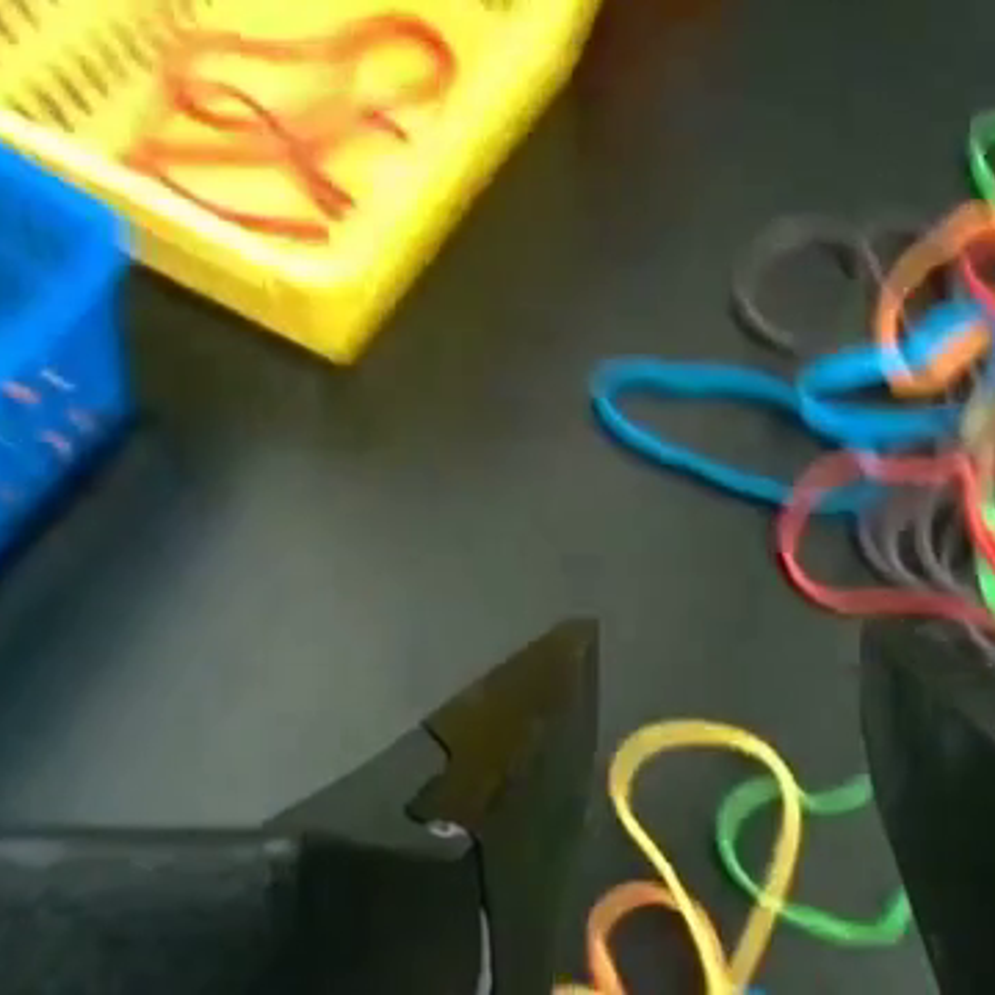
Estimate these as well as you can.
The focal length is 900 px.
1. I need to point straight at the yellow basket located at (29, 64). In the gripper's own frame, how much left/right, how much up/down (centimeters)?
To line the gripper up with the yellow basket located at (29, 64) in its own frame, it should move 15.1 centimeters left and 8.2 centimeters up.
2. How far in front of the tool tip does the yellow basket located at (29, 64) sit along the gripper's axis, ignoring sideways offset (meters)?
The forward offset of the yellow basket located at (29, 64) from the gripper's fingertips along the tool axis is 0.134 meters.
